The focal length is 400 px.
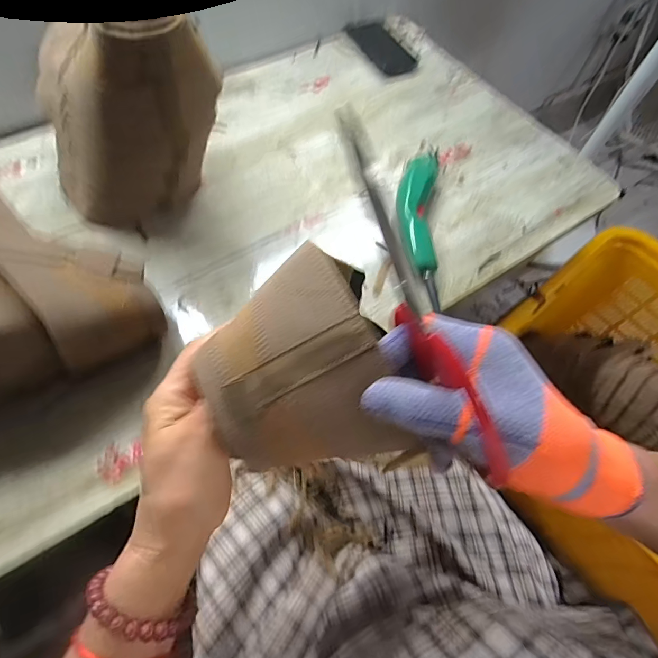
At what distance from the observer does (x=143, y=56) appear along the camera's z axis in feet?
1.084

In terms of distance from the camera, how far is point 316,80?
761mm

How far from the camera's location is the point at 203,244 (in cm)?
56.3

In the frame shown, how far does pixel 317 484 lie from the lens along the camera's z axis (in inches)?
17.97

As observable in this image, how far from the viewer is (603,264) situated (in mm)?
872

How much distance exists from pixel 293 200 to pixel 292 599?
19.98 inches

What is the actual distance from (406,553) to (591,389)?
53.3cm

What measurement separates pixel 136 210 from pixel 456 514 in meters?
0.537

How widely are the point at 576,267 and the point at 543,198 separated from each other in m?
0.233

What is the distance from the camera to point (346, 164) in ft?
2.152

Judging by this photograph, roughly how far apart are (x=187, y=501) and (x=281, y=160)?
57.3cm

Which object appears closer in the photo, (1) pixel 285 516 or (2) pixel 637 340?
(1) pixel 285 516

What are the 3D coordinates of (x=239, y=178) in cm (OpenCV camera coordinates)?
(-14.0, -23.6, 62.7)

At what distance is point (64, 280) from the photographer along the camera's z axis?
0.372 m

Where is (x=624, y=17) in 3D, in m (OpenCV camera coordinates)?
(1.000, -1.053, 1.354)

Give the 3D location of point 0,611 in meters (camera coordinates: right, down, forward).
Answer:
(-0.553, 0.475, 0.673)

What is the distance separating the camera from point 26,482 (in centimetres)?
40.5

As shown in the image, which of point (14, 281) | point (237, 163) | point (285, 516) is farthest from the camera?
point (237, 163)

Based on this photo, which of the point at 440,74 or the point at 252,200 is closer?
the point at 252,200

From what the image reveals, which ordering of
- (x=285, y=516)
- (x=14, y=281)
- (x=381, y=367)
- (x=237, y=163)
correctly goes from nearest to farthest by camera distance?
(x=381, y=367) → (x=14, y=281) → (x=285, y=516) → (x=237, y=163)

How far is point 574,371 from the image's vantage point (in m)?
0.763

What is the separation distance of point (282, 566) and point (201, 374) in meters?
0.274

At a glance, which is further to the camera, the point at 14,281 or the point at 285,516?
the point at 285,516
